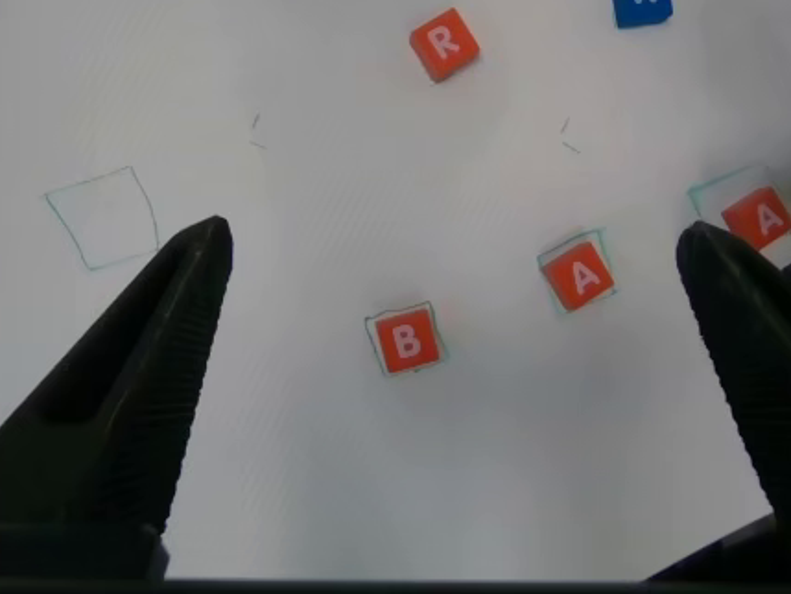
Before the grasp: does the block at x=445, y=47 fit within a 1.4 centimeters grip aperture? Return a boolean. False
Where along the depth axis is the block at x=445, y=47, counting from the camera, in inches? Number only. 13.2
